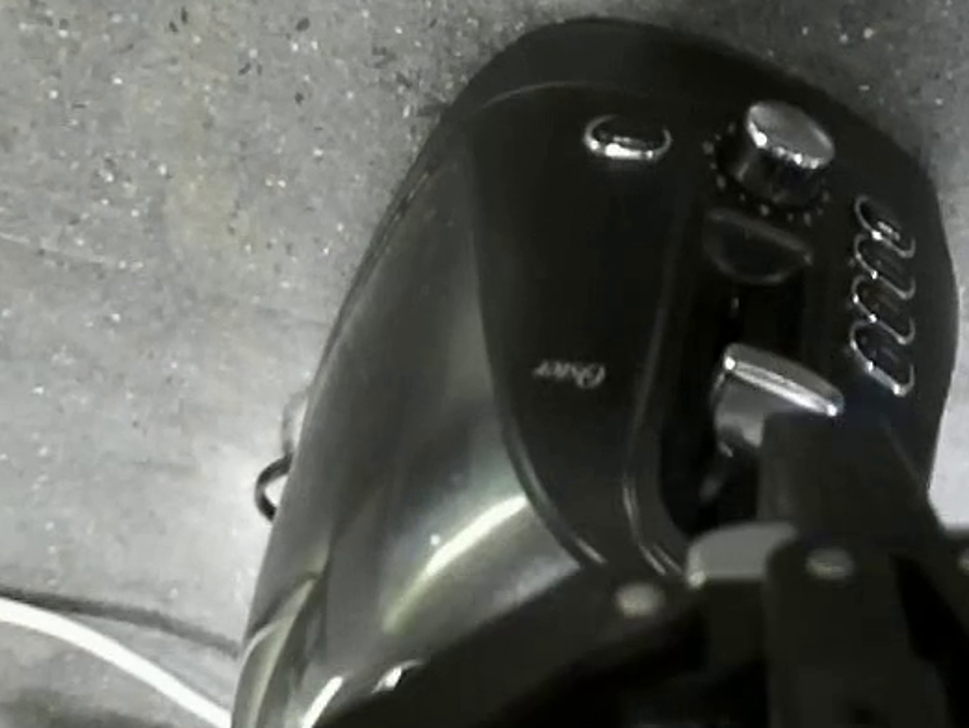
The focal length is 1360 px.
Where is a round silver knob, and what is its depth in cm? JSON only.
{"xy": [782, 151], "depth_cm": 31.8}
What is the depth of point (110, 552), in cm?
59.1
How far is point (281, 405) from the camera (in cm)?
51.2
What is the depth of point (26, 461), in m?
0.557
